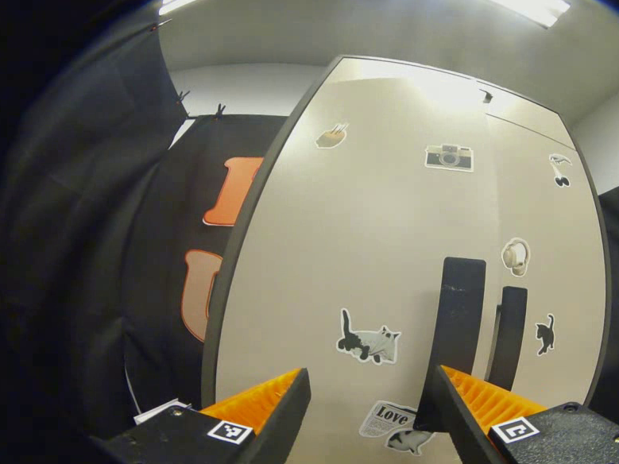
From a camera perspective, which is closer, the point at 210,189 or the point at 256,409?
the point at 256,409

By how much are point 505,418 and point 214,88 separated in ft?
5.491

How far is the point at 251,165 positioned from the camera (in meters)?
0.867

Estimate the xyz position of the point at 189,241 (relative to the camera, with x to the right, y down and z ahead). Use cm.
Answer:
(-41.6, 3.0, 80.1)

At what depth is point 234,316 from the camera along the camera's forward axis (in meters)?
0.242

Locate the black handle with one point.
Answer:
(458, 317)

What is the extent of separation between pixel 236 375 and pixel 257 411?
0.157 m

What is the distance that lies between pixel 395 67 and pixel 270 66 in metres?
1.384

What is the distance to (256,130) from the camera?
931mm

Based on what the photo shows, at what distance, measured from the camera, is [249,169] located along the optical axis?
0.863 m

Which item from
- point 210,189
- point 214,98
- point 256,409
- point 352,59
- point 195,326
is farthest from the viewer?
point 214,98

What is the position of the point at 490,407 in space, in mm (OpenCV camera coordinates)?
(72, 89, 63)

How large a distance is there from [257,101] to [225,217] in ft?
2.496

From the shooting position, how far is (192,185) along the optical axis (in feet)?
2.836

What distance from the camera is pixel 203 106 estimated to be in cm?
108.3

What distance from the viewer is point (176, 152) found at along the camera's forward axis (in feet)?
2.953

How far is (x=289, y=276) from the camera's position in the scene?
0.250 meters

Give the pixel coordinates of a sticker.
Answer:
[387,416]

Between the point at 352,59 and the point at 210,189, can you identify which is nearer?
the point at 352,59
